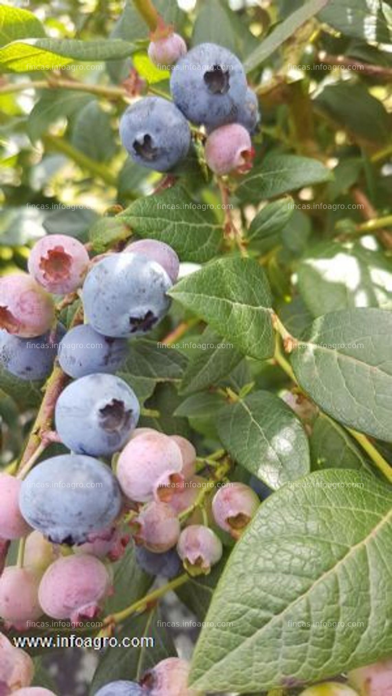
**Question:** how far apart the green twig at pixel (145, 600) and the blueberry at pixel (69, 498)
I need it in cm. Roughly is fine. Format: JSON
**Answer:** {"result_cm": 5}

**Question:** Camera distance of point (340, 583), in cm? Roughly is fine. Format: JSON
**Answer:** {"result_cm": 20}

**Question:** depth of the green leaf at pixel (232, 302)
I need it in cm. Roughly is fine. Format: JSON
**Answer:** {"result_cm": 22}

**Question:** Can you tell how far the green twig at pixel (145, 600) is from the camera, in cm? Roughly is fine. Format: JSON
**Answer:** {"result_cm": 24}

**Question:** Which of the blueberry cluster at pixel (198, 104) and the blueberry at pixel (69, 498) is at the front, depth-wise? Format: JSON
**Answer:** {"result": "blueberry"}

**Question:** Between point (340, 583) and the unripe pink blueberry at pixel (74, 587), what's the distance, in cm? Roughly is fine. Format: JSON
**Answer:** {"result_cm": 5}

**Question:** Does point (351, 2) fall at a range of less than 20 centimeters from the camera? Format: JSON
**Answer:** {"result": false}

